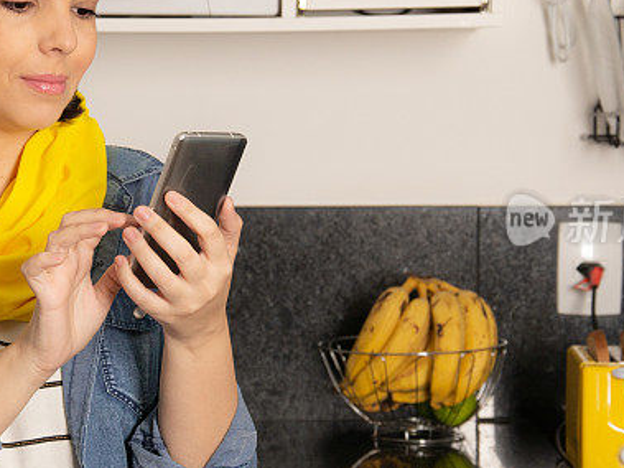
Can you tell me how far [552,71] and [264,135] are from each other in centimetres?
47

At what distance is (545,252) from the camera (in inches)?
85.5

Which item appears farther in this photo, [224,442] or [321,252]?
[321,252]

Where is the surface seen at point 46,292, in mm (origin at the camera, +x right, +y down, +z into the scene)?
(-222, 49, 1111)

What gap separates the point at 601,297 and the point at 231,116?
0.66 metres

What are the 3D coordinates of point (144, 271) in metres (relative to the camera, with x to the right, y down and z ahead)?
(-0.15, 0.03, 1.17)

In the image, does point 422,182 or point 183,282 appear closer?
point 183,282

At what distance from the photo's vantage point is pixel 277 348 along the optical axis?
2.16 m

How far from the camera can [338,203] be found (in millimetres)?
2173

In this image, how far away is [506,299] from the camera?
7.14ft

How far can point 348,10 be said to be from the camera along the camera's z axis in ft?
6.14

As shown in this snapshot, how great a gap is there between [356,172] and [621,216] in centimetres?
43

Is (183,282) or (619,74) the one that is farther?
(619,74)

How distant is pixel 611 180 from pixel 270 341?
1.98 feet

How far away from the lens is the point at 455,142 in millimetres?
2176

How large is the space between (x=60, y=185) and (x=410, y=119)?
3.09ft

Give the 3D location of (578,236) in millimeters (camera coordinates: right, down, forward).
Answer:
(422, 4, 2166)

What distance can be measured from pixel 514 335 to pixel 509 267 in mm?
108

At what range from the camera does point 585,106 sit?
2.17 metres

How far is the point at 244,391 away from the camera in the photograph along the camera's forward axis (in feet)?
7.07

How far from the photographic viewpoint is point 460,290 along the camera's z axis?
2.04 meters
